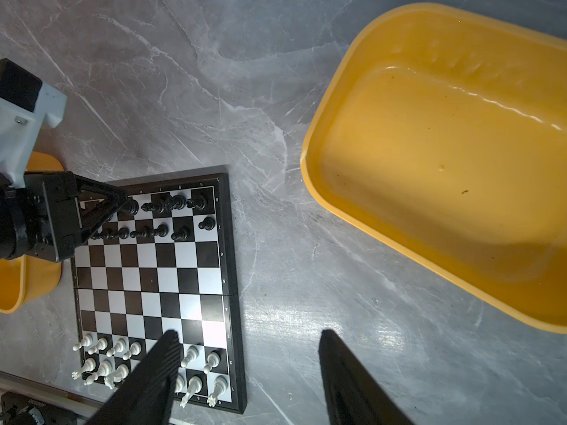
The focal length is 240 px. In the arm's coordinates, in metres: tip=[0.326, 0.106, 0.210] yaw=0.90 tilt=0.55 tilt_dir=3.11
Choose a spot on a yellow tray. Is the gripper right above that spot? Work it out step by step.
Yellow tray: pixel (449, 152)
Where the gripper would land: (303, 245)
Gap right in the image ≈ 0.137 m
Gap up in the image ≈ 0.093 m
Image right, in the arm's axes = (cos(yaw), sin(yaw)) = (cos(0.90), sin(0.90)) = (0.622, 0.783)
Image up, in the arm's axes = (-sin(yaw), cos(yaw)) = (-0.783, 0.622)
Move = gap right * image right + gap up * image up = 0.137 * (0.622, 0.783) + 0.093 * (-0.783, 0.622) = (0.012, 0.165) m
Target = tip + move = (0.326, 0.106) + (0.012, 0.165) = (0.338, 0.271) m
Distance to move = sqrt(0.012^2 + 0.165^2) = 0.165 m
Lined up (within 0.02 m)? 0.165 >= 0.02, so no
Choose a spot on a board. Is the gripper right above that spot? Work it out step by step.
Board: pixel (151, 285)
Where the gripper would land: (303, 245)
Gap right in the image ≈ -0.206 m
Gap up in the image ≈ -0.062 m
Image right, in the arm's axes = (cos(yaw), sin(yaw)) = (cos(0.90), sin(0.90)) = (0.622, 0.783)
Image up, in the arm's axes = (-sin(yaw), cos(yaw)) = (-0.783, 0.622)
Move = gap right * image right + gap up * image up = -0.206 * (0.622, 0.783) + (-0.062) * (-0.783, 0.622) = (-0.080, -0.200) m
Target = tip + move = (0.326, 0.106) + (-0.080, -0.200) = (0.246, -0.094) m
Distance to move = sqrt((-0.080)^2 + (-0.200)^2) = 0.215 m
Lined up (within 0.02 m)? 0.215 >= 0.02, so no
